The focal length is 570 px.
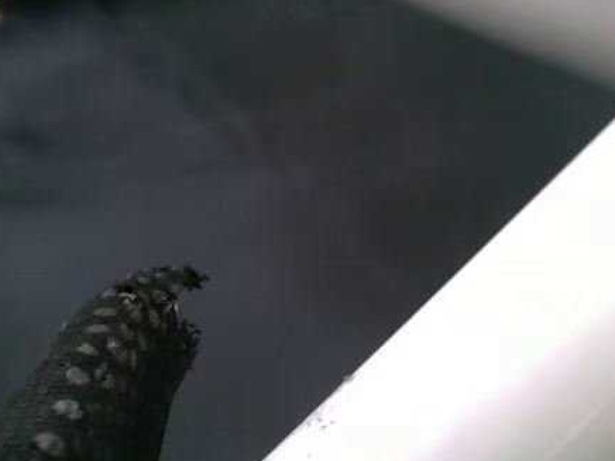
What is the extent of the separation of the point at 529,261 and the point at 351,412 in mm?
27

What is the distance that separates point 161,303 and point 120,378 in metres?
0.018

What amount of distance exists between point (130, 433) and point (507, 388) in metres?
0.043

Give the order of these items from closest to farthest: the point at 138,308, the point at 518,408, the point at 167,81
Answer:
the point at 518,408 → the point at 138,308 → the point at 167,81

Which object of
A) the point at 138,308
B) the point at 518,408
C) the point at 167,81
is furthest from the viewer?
the point at 167,81

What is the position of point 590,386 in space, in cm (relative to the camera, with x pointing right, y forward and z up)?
(2.9, 5.7, -1.6)

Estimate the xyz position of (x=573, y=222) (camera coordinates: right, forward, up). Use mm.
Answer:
(30, 64, 1)

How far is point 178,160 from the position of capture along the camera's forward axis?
1.050 feet

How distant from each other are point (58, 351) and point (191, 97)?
314 millimetres

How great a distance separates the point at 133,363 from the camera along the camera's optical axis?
0.233ft

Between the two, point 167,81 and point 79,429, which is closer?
point 79,429

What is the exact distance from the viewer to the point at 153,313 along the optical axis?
0.265 feet

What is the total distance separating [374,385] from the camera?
6.7 cm

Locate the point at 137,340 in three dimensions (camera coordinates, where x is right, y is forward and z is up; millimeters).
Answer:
(-22, 74, -14)

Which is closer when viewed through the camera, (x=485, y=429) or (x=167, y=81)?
(x=485, y=429)

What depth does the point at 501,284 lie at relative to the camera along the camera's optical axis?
6.5 cm

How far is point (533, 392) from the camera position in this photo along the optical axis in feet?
0.190

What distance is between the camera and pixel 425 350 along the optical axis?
2.61 inches

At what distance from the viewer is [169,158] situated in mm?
323

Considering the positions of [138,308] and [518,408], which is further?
[138,308]

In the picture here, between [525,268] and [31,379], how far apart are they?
0.193ft

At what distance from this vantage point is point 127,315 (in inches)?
2.99
